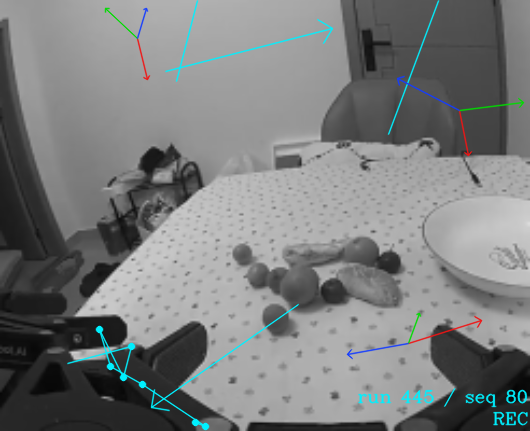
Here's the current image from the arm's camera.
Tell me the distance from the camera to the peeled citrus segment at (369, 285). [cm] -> 33.1
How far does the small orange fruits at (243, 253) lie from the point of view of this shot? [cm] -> 44.5
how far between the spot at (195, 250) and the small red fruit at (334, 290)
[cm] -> 25.1
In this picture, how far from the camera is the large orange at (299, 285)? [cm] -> 33.4
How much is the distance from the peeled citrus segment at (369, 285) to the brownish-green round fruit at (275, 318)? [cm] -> 9.9
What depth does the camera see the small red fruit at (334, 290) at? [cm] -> 33.6
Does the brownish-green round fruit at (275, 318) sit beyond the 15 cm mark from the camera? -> Yes
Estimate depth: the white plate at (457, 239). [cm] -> 37.4
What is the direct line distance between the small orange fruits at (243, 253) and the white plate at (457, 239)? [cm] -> 26.8
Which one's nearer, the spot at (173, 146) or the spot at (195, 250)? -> spot at (195, 250)
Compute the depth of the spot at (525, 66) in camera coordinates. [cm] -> 125.6
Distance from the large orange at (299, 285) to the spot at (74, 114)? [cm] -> 261.0
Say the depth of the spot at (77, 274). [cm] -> 231.9
